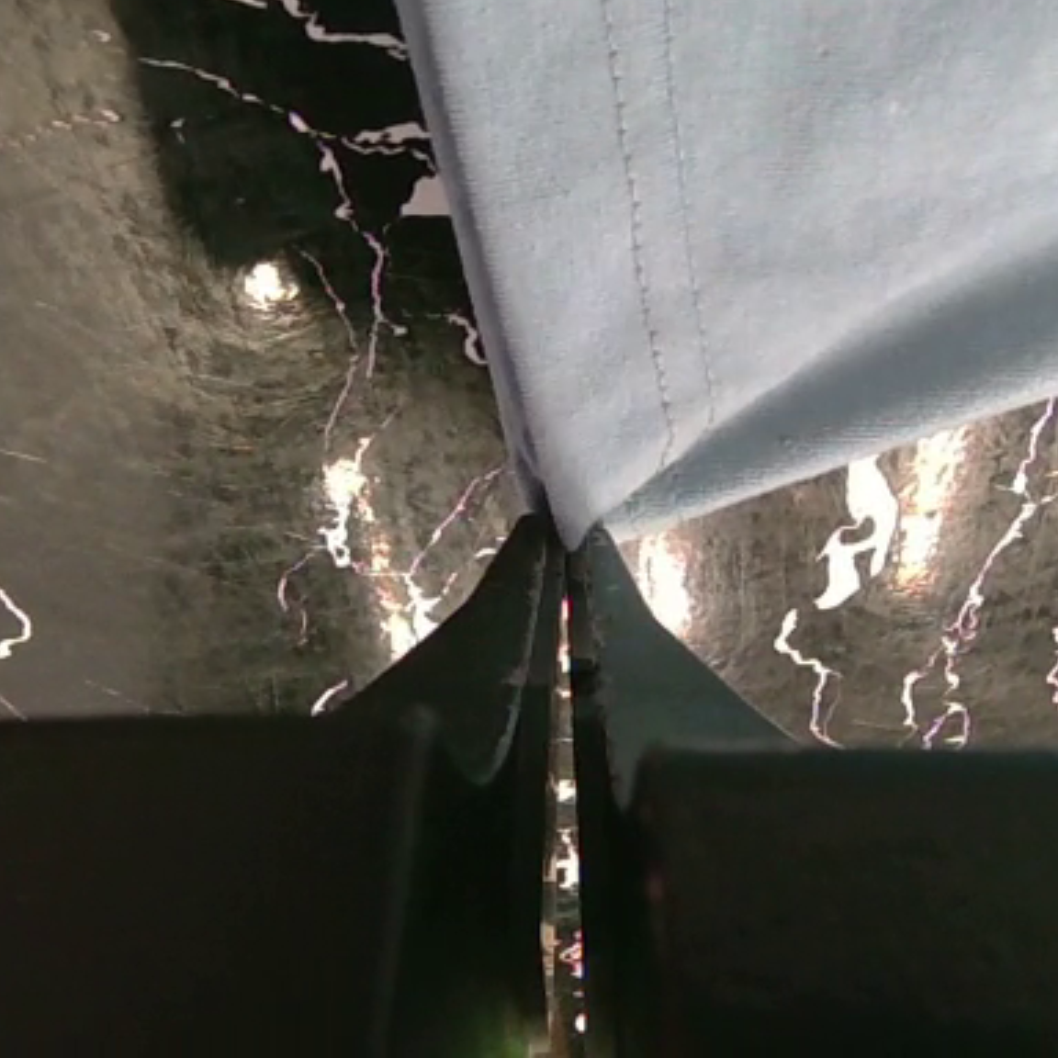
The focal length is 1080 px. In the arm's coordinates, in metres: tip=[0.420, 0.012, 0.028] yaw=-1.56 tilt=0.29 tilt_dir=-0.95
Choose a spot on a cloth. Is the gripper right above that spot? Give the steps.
Cloth: at (899, 86)
Going straight down, the gripper lands at: (547, 477)
Gap right in the picture ≈ 0.035 m
Gap up in the picture ≈ 0.064 m
Picture right, in the arm's axes = (cos(yaw), sin(yaw)) = (cos(-1.56), sin(-1.56)) = (0.011, -1.000)
Picture up, in the arm's axes = (-sin(yaw), cos(yaw)) = (1.000, 0.011)
Move = gap right * picture right + gap up * picture up = 0.035 * (0.011, -1.000) + 0.064 * (1.000, 0.011) = (0.064, -0.034) m
Goal = tip + move = (0.420, 0.012) + (0.064, -0.034) = (0.484, -0.022) m
Length of the move = sqrt(0.064^2 + (-0.034)^2) = 0.072 m
Lined up (within 0.02 m)? 0.072 >= 0.02, so no
